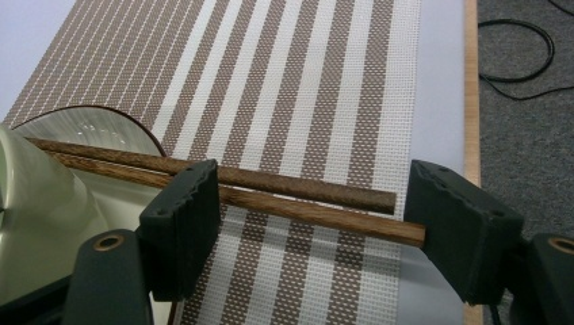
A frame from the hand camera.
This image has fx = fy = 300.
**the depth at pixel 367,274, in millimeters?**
About 120 millimeters.

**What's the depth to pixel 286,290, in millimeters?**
It's 126 millimeters away.

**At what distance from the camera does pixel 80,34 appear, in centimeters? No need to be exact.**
About 25 centimeters from the camera.

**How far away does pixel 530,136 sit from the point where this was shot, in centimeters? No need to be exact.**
It's roughly 72 centimeters from the lens.

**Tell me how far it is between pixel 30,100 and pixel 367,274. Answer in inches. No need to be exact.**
About 11 inches.

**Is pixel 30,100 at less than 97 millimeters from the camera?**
no

